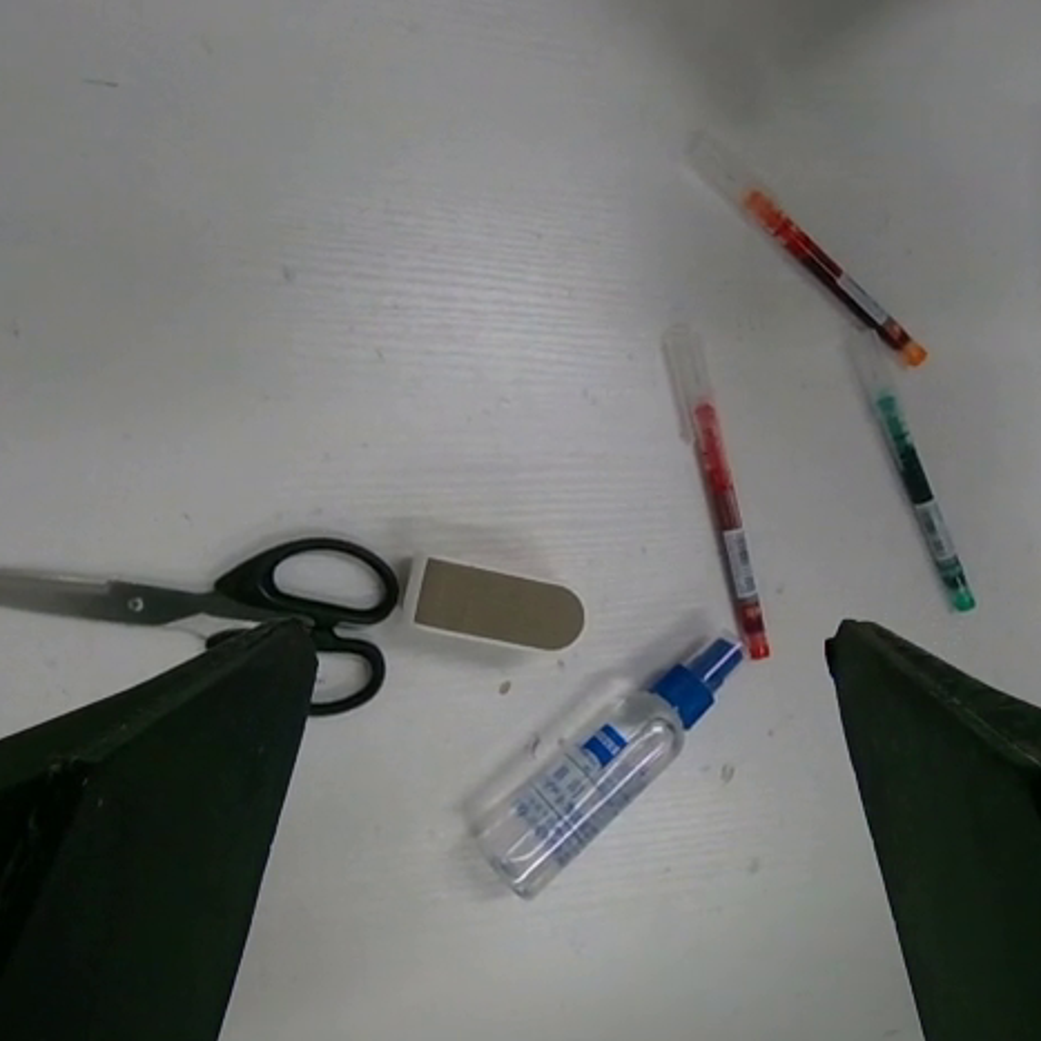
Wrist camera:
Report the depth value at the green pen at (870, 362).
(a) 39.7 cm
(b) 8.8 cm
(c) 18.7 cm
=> a
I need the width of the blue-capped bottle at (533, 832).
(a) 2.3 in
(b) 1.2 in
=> b
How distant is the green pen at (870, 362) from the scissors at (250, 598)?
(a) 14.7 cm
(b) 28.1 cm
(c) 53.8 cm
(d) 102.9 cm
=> b
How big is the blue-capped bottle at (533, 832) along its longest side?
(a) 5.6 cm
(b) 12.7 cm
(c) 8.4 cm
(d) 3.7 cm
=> b
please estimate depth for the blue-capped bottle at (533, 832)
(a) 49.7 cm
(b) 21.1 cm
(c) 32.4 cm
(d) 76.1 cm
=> c
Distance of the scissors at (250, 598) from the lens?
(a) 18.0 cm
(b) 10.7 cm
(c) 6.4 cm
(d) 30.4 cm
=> d
